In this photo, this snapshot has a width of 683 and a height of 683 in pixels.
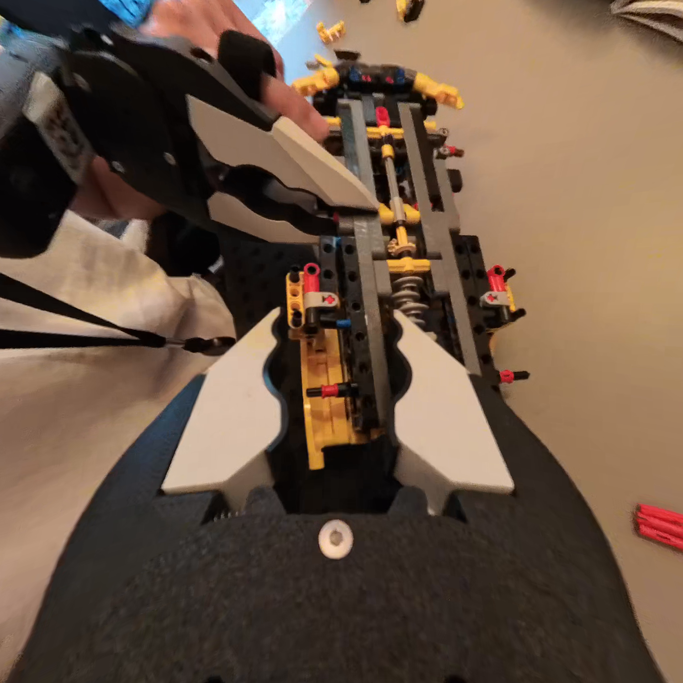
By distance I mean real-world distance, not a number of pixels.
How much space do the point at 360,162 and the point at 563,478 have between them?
17.7cm

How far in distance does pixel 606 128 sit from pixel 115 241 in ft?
1.31

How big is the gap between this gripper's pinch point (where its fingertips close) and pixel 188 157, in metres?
0.12

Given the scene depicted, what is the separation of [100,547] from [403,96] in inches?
10.13

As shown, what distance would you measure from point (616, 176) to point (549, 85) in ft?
0.31

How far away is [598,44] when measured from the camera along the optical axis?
0.671 ft

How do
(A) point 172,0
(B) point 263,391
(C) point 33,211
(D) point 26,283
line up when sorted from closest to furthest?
(B) point 263,391
(C) point 33,211
(A) point 172,0
(D) point 26,283

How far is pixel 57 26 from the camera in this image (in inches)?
28.90

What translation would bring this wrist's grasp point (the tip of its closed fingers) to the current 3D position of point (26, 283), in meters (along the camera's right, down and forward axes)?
(-0.219, -0.025, 0.048)

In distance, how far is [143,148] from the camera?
0.505 feet

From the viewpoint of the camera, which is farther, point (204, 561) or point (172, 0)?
point (172, 0)

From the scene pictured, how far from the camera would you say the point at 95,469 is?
192 millimetres

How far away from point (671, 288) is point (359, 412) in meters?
0.18

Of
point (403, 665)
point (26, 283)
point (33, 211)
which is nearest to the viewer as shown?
point (403, 665)

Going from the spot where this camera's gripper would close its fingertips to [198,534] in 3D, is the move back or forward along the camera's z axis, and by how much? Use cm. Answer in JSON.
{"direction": "back", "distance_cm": 10.2}

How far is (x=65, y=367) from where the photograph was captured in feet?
0.66

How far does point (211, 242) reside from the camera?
45.8 centimetres

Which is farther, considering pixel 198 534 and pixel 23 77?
pixel 23 77

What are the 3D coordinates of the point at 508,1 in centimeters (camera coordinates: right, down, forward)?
(14.4, -29.3, 24.6)

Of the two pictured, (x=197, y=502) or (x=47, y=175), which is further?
(x=47, y=175)

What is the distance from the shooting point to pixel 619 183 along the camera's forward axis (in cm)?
17.9

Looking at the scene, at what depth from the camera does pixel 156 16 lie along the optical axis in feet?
0.47

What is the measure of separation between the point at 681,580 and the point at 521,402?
3.79 inches

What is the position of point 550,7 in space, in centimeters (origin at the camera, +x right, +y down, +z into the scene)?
(16.6, -26.6, 22.8)

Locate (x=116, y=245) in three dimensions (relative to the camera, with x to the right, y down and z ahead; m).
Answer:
(-0.211, -0.090, 0.269)

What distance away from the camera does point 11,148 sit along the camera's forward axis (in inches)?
4.45

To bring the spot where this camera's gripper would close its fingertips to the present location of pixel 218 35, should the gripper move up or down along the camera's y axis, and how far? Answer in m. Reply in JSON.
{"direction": "up", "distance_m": 0.153}
